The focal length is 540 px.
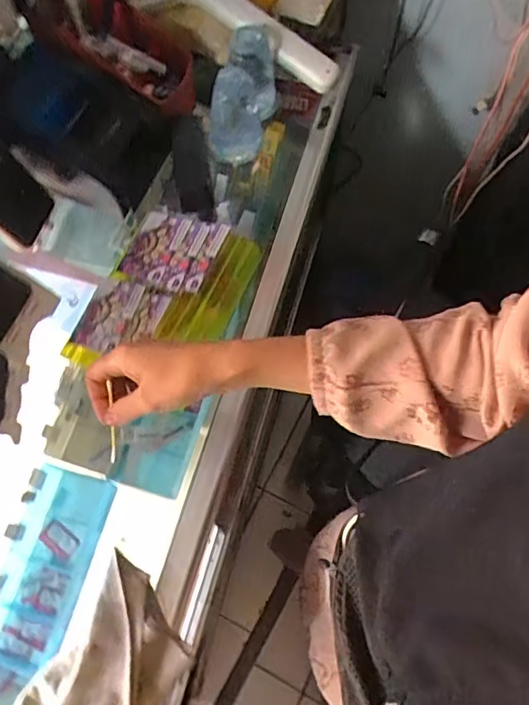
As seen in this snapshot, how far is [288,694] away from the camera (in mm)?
1232

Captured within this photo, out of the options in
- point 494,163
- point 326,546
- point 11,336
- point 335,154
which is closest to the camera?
point 11,336

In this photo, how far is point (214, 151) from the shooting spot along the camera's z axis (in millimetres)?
678

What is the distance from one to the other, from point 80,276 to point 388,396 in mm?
623

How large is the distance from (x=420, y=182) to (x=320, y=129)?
19.97 inches

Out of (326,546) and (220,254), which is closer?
(220,254)

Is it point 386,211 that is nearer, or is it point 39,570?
point 39,570

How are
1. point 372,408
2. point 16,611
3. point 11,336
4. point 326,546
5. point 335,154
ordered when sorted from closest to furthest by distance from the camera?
point 372,408, point 11,336, point 16,611, point 326,546, point 335,154

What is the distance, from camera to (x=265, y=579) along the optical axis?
4.282 ft

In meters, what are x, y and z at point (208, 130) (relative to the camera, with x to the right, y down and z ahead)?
(-0.070, -0.281, 0.681)

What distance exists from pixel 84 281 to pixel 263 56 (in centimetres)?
45.2

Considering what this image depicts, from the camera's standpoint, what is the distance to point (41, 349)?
3.073ft

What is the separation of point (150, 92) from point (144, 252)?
0.616 feet

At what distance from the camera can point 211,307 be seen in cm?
59.3

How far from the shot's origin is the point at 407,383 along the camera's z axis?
0.408 meters

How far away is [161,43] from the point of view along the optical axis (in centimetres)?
65.3

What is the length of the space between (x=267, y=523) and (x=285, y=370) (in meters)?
1.005

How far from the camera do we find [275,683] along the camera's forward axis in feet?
4.067

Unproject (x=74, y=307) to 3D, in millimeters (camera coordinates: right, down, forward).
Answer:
(-316, -75, 897)

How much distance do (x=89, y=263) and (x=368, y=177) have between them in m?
0.663

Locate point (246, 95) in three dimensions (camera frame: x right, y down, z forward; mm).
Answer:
(-21, -293, 614)

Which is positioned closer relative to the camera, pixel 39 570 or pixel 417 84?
pixel 39 570

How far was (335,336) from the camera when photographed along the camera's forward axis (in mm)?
420
